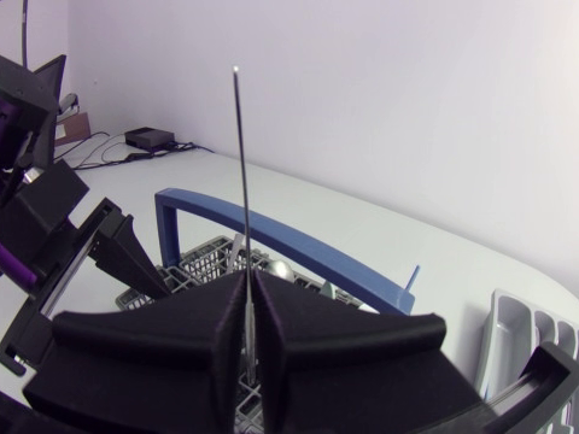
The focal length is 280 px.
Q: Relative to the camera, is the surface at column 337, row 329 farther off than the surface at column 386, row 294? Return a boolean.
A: False
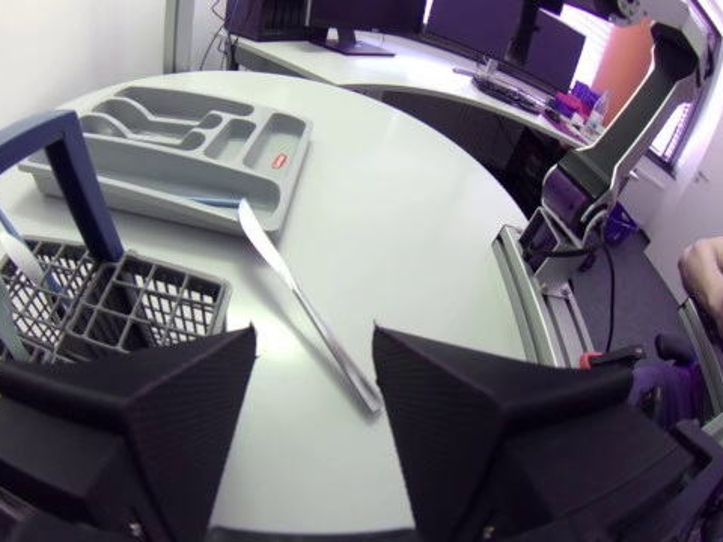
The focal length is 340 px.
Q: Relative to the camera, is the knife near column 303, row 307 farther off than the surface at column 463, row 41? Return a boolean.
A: False
